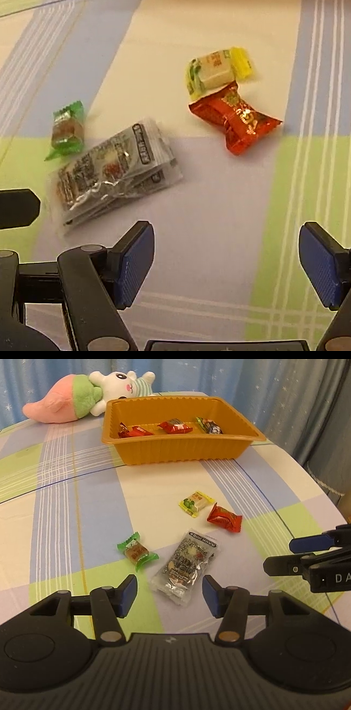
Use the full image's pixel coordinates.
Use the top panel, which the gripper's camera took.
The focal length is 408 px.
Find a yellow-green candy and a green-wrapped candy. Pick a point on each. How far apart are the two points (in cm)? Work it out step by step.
Yellow-green candy: pixel (218, 74), depth ≈ 26.2 cm
Green-wrapped candy: pixel (66, 130), depth ≈ 26.9 cm
Offset in the image plane ≈ 11.2 cm
Depth offset = 26.9 − 26.2 = 0.7 cm
Straight-line distance = √(offset in the image plane² + depth offset²) = √(11.2² + 0.7²) = 11.2 cm
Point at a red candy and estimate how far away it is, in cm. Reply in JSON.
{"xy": [234, 117], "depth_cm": 23.2}
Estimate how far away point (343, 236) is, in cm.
19.3
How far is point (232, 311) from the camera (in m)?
0.187
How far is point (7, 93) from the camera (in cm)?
34.1
